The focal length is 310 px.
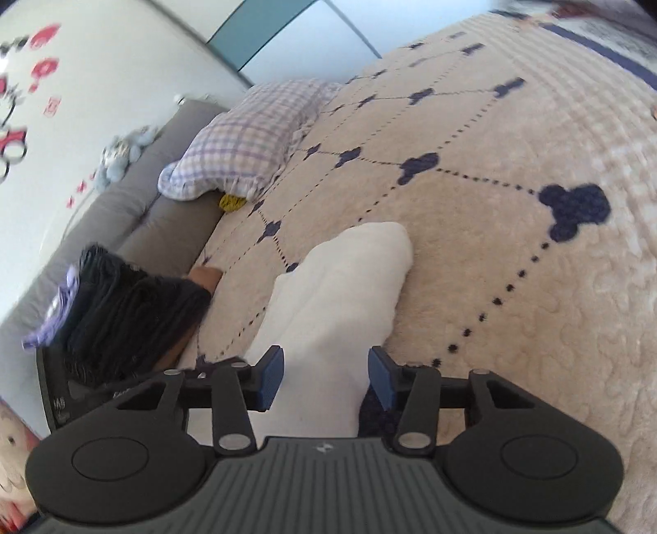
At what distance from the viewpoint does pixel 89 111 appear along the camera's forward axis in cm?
89.9

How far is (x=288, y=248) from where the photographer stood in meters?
0.46

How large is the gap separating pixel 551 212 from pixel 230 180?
814 millimetres

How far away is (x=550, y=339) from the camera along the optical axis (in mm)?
140

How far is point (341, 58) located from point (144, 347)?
1.66 meters

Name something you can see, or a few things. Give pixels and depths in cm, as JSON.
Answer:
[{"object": "checked pillow", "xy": [246, 139], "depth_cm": 79.5}, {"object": "grey headboard", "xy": [136, 205], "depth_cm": 82.7}]

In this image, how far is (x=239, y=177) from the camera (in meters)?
0.81

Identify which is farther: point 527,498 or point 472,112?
point 472,112

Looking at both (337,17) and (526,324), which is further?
(337,17)

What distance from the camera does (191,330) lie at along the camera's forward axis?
1.704 ft

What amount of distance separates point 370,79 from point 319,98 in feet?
0.79

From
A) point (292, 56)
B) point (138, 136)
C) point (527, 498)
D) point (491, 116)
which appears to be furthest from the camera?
point (292, 56)

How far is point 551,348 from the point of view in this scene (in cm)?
13.7

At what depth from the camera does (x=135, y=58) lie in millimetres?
1084

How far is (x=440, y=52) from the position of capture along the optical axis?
0.61m

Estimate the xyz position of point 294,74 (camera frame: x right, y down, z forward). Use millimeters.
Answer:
(-171, -1207, 1513)

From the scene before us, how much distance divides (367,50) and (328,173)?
4.185ft

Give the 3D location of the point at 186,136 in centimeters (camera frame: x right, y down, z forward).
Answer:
(-53.4, -55.5, 101.4)
